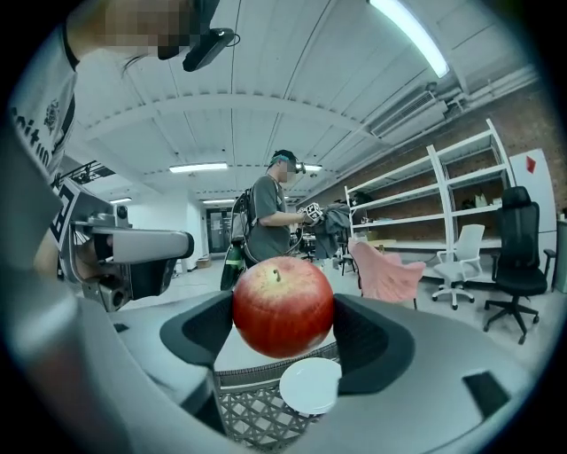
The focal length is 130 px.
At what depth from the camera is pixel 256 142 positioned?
93.82 inches

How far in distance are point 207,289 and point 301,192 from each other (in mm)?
4496

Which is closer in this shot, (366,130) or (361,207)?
(366,130)

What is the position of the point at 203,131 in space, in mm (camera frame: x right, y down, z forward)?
(-1380, -1627, 1802)

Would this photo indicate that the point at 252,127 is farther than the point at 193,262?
No

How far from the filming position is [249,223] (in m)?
0.84

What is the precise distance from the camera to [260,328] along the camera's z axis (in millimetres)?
65

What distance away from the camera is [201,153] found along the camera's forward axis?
2.38m

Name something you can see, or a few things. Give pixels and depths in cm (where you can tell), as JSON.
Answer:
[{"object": "red apple", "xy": [284, 305], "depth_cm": 6.5}, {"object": "lattice tabletop", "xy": [252, 413]}]

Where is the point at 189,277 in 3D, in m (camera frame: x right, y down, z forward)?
(-2.601, 1.410, 3.093)

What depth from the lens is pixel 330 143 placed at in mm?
2576

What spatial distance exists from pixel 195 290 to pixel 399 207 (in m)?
4.47

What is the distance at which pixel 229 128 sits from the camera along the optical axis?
1873mm

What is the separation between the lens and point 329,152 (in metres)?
2.93

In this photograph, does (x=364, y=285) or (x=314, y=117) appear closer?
(x=364, y=285)

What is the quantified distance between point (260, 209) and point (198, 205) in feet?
17.19

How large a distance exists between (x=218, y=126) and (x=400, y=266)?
9.876ft

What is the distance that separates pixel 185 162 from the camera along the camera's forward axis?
2.53 meters
